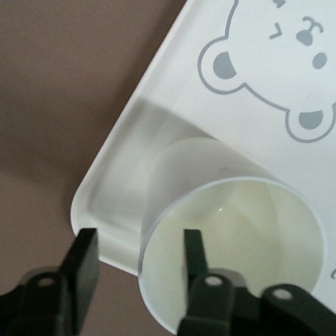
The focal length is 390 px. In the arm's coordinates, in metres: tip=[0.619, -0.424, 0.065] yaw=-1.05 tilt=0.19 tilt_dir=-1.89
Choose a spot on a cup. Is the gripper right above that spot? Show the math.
Cup: at (231, 223)
Where the gripper would land: (139, 265)
Gap right in the picture ≈ 0.057 m
Gap up in the picture ≈ -0.014 m (as if seen from straight overhead; perspective puts the point's pixel above the landing spot)
Picture right, in the arm's axes = (cos(yaw), sin(yaw)) = (cos(-1.05), sin(-1.05)) = (0.498, -0.867)
Picture up, in the arm's axes = (-sin(yaw), cos(yaw)) = (0.867, 0.498)
Move = gap right × picture right + gap up × picture up = 0.057 × (0.498, -0.867) + (-0.014) × (0.867, 0.498) = (0.016, -0.056) m
New position = tip + move = (0.619, -0.424) + (0.016, -0.056) = (0.635, -0.480) m
Distance to move = √(0.016² + (-0.056)²) = 0.058 m
Lined up (within 0.02 m)? 0.058 ≥ 0.02, so no
